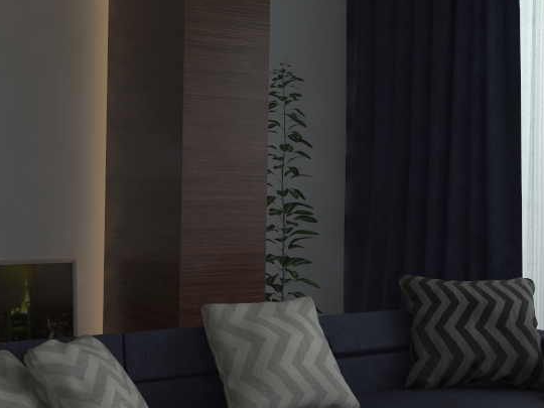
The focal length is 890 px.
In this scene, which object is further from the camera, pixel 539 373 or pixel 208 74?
pixel 208 74

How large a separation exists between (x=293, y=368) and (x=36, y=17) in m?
2.86

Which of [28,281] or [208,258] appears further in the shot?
[28,281]

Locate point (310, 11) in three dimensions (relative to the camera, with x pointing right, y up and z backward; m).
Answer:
(0.25, 1.25, -5.75)

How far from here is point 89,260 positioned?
5.21 m

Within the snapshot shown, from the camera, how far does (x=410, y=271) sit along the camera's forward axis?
207 inches

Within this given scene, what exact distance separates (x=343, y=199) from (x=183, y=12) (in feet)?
6.93

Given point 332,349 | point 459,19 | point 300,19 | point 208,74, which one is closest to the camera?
point 332,349

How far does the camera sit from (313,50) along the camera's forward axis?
18.9 ft

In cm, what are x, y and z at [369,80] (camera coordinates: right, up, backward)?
(63, 80, -570)

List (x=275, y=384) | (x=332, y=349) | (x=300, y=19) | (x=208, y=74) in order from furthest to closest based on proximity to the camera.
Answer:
(x=300, y=19) > (x=208, y=74) > (x=332, y=349) > (x=275, y=384)

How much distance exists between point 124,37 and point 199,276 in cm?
145

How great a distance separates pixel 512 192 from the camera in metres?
4.59

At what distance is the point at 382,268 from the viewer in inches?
219

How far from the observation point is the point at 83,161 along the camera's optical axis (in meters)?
5.18

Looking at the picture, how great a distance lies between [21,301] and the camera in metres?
5.01

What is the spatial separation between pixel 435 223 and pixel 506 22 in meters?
1.20

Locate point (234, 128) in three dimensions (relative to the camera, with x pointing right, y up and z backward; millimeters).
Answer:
(-179, 366, -4336)

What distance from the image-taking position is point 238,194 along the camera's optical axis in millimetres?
4356

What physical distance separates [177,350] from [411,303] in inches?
41.0

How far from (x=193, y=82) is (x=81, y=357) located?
72.5 inches

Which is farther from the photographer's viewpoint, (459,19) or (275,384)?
(459,19)

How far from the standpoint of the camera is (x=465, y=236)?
4899mm
